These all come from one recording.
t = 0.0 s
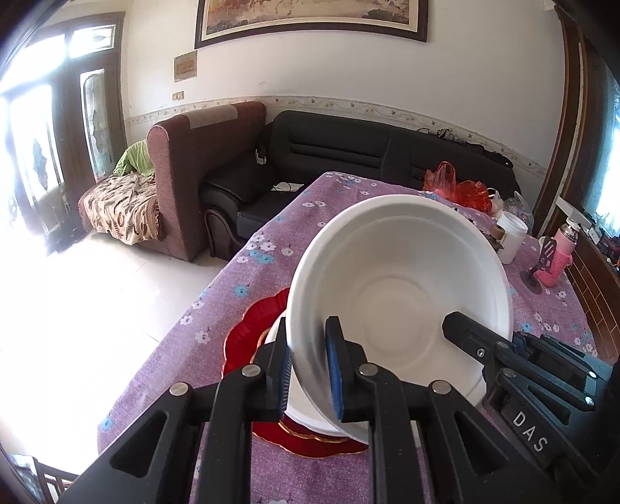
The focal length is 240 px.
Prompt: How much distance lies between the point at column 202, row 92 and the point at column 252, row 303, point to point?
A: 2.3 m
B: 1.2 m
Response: A

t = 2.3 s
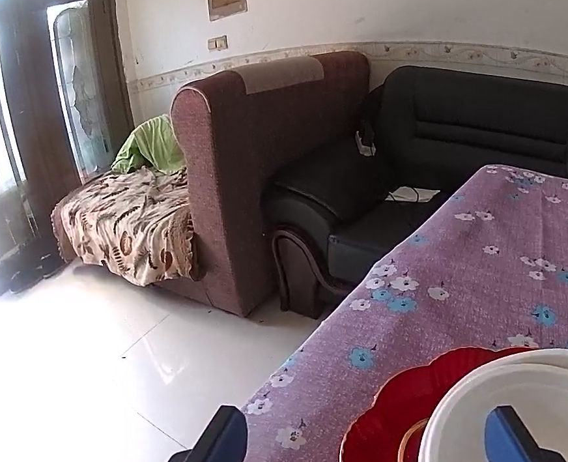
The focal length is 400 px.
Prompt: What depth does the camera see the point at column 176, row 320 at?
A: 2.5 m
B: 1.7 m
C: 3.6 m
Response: B

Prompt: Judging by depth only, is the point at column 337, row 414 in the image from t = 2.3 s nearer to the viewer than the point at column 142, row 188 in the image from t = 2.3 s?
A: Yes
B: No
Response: A

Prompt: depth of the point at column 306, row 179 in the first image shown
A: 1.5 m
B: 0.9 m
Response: A

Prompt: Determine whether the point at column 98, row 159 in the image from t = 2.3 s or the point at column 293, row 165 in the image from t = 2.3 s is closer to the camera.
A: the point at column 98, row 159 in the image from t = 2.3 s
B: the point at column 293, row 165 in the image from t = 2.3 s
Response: B

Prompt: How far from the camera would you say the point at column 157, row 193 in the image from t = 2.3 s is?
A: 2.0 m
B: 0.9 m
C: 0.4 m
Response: A

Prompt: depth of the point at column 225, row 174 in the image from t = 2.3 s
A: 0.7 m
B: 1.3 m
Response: B

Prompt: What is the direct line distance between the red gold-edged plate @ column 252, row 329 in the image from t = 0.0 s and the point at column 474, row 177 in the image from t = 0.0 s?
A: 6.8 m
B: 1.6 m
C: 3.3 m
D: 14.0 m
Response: B

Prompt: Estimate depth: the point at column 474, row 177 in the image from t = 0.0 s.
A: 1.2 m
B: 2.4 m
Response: A

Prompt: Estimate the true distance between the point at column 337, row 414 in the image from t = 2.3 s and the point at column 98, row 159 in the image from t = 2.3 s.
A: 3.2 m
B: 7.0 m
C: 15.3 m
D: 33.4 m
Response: A

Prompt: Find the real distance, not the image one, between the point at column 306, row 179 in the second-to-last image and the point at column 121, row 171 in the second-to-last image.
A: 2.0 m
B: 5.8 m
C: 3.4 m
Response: A

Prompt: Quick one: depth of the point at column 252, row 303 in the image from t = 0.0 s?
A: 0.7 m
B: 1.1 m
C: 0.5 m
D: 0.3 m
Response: D

